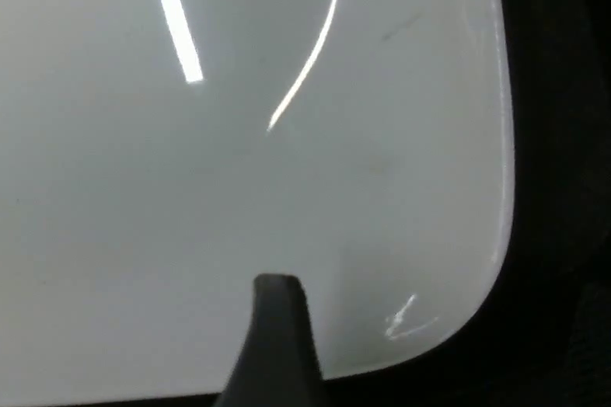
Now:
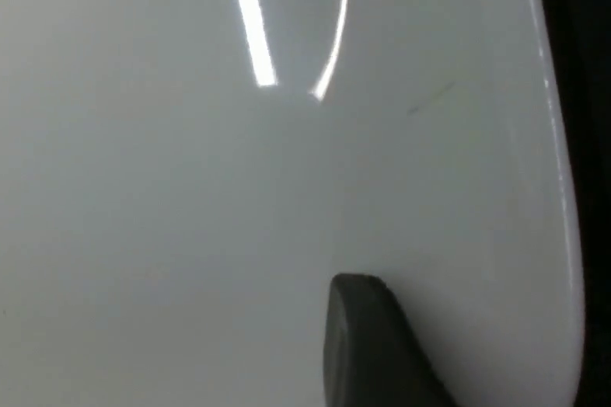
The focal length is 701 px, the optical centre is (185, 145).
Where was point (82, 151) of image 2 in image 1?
[42, 72]
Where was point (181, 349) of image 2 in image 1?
[142, 230]
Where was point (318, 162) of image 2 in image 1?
[239, 56]
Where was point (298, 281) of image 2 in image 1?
[232, 159]
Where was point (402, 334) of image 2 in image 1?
on the gripper
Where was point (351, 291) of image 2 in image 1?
on the gripper
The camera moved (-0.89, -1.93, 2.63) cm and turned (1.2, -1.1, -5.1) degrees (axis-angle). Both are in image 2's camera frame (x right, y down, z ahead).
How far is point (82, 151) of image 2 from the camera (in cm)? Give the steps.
Same point in image 1: (42, 72)
Lens distortion: small
Corrected for the turn = (42, 72) rotated by (-1.2, 1.1, 5.1) degrees = (63, 75)
Parallax in y = 75 - 151 = -76 px
Pixels from centre = 75 - 145 = -70 px
Depth = (focal length · move down - pixels from centre · move ahead) / parallax = (701 · (-1.93) - (-70) · 2.63) / (-76) = (-1352.93 - (-184.1)) / (-76) = -1168.83 / (-76) = 15.4 cm
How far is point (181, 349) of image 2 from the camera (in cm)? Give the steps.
Same point in image 1: (142, 230)
Lens distortion: small
Corrected for the turn = (142, 230) rotated by (-1.2, 1.1, 5.1) degrees = (147, 241)
Parallax in y = 241 - 349 = -108 px
Pixels from centre = 241 - 145 = 96 px
Depth = (focal length · move down - pixels from centre · move ahead) / parallax = (701 · (-1.93) - 96 · 2.63) / (-108) = (-1352.93 - 252.48) / (-108) = -1605.41 / (-108) = 14.9 cm
